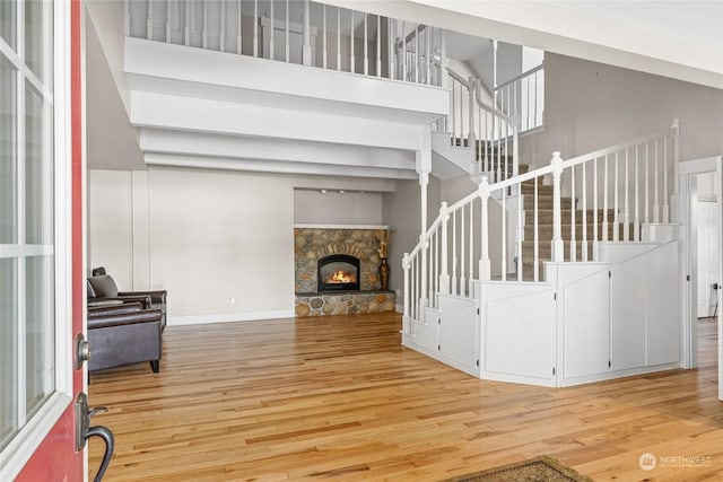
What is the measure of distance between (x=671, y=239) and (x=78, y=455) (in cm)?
512

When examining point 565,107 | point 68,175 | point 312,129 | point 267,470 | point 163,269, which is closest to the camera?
point 68,175

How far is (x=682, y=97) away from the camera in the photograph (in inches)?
179

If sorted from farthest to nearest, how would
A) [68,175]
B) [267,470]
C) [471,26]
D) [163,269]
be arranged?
[163,269] > [267,470] > [471,26] > [68,175]

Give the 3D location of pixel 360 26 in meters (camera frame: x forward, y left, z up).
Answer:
(7.62, 0.01, 3.67)

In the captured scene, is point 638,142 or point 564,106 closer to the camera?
point 638,142

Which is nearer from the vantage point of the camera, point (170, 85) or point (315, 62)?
point (170, 85)

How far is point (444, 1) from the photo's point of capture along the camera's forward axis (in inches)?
75.2

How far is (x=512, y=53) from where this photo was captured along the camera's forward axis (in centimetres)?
795

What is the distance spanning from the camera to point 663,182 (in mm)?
4680

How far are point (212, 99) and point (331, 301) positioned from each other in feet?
14.3

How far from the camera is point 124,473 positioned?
2.48 m

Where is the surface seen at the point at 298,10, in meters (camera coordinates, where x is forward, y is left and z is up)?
(7.05, 0.99, 3.65)

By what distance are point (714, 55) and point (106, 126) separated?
5035mm

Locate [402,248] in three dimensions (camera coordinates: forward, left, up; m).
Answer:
(8.34, -0.77, -0.15)

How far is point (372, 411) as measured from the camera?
3.38m

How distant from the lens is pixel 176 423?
318 cm

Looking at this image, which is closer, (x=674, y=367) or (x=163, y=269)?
(x=674, y=367)

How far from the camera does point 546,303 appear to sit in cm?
395

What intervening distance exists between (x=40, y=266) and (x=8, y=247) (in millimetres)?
154

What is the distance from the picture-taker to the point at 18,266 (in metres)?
0.81

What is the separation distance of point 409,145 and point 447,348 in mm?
2464

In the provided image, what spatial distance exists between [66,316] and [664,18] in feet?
9.74
